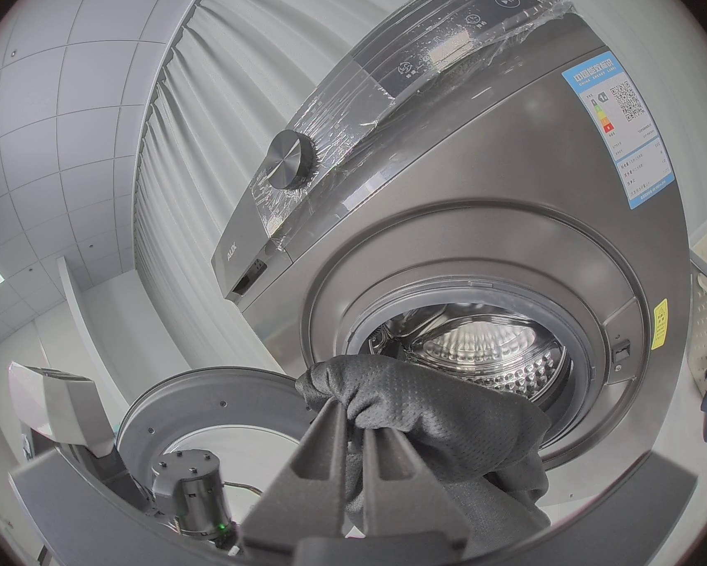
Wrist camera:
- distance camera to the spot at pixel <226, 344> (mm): 1716
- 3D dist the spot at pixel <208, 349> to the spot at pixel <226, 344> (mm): 550
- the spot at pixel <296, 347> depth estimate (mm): 335
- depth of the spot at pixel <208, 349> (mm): 2005
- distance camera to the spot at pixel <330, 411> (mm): 76
